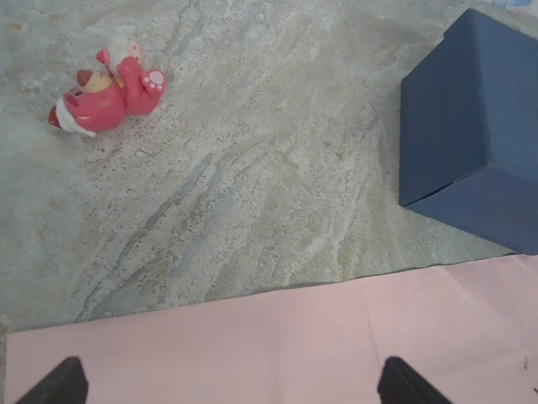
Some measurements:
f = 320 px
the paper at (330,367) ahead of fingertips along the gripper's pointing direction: 6.6 cm
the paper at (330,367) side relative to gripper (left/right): right
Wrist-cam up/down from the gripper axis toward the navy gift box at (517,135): up
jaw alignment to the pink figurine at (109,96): 7.0 cm left / 5.1 cm up
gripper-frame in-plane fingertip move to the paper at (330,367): 5.9 cm right / 9.0 cm down
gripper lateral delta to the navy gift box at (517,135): 18.0 cm right
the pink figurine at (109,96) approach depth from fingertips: 12.5 cm
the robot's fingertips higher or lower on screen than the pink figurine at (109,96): lower
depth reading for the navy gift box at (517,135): 20.1 cm
